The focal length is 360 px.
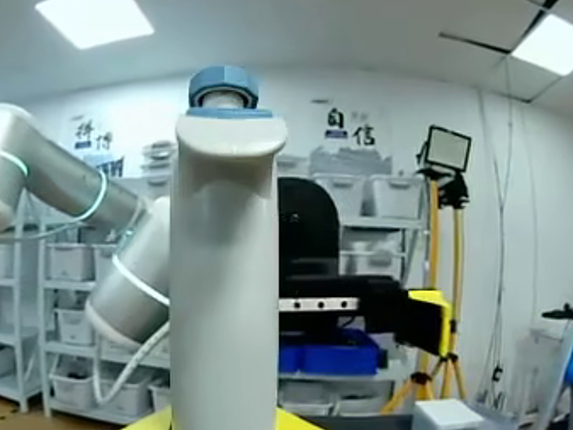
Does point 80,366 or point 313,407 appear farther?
point 80,366

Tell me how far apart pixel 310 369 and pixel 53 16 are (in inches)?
101.90

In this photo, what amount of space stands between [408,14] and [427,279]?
1.605 meters

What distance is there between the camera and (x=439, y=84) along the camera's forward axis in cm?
263.0

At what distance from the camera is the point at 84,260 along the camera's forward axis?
1.930 metres

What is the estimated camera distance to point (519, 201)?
8.106 ft

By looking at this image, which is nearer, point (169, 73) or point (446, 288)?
point (446, 288)

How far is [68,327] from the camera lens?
1.904m

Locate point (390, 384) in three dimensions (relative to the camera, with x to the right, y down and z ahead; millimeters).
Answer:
(735, 1091, 2144)

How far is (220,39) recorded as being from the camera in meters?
2.297

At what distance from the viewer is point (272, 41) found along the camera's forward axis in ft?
7.706

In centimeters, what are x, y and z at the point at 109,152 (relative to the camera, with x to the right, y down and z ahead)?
(-135.7, -54.2, 256.1)

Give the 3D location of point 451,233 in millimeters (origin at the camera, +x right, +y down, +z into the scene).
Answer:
(1186, 88, 2384)

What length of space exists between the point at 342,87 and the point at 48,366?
2.966m

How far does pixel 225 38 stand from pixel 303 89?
2.258 feet

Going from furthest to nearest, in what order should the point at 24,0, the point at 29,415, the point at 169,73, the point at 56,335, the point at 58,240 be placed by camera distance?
the point at 169,73 → the point at 58,240 → the point at 56,335 → the point at 29,415 → the point at 24,0

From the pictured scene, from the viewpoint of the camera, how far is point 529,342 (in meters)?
2.275

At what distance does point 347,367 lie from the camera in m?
1.734

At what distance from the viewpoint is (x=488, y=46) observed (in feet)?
6.737

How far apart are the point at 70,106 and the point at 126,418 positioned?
259.5 cm

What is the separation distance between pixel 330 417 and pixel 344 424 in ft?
0.145

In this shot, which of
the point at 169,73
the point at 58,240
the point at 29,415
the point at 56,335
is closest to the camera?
the point at 29,415
